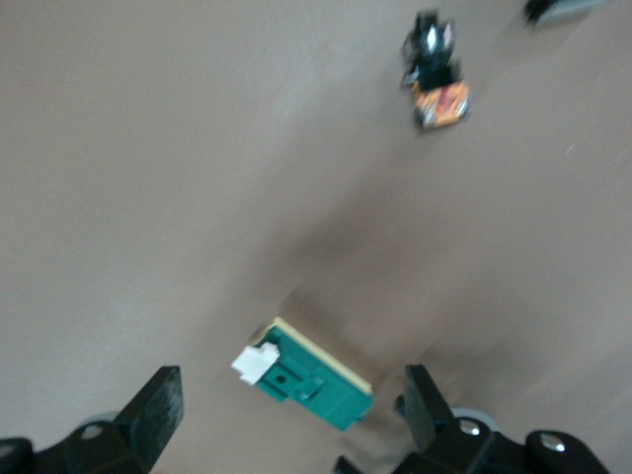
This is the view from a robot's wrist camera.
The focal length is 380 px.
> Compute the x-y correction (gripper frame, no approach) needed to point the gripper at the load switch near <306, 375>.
Right 0.2 cm, down 7.5 cm.
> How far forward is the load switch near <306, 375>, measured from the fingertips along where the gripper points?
Around 15.3 cm.
